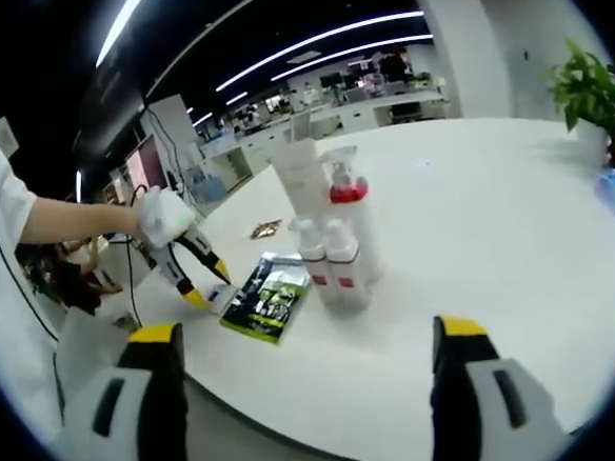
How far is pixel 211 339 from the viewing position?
27.3 centimetres

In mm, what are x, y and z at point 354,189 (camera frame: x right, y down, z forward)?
(46, -40, 213)

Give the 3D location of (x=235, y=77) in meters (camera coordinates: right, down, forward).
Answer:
(-1.718, -3.623, 4.115)

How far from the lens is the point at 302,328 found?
249 millimetres

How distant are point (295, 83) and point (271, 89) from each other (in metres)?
0.622

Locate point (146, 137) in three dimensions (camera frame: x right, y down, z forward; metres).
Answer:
(-0.586, -0.335, 0.594)

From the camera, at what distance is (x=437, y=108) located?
2.398 m

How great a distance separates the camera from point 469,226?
0.274m

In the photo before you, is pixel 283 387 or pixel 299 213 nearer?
pixel 283 387

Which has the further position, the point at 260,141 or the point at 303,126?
the point at 260,141

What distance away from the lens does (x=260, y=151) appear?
2.803 m

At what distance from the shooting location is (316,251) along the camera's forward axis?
0.215 m

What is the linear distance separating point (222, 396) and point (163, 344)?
18.8 centimetres

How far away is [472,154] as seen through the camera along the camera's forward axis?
453mm

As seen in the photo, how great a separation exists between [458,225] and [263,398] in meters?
0.353

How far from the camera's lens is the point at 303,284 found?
308 millimetres

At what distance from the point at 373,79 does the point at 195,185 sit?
399.5 cm

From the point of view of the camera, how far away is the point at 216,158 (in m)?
3.488

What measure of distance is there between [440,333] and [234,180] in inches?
159.72

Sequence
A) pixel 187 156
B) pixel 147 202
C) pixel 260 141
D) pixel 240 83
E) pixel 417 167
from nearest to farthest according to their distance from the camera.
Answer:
pixel 147 202 → pixel 417 167 → pixel 260 141 → pixel 187 156 → pixel 240 83

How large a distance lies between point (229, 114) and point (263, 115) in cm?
88.7

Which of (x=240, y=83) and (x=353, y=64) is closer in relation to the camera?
(x=353, y=64)

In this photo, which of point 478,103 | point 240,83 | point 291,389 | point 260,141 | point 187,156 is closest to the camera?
point 291,389
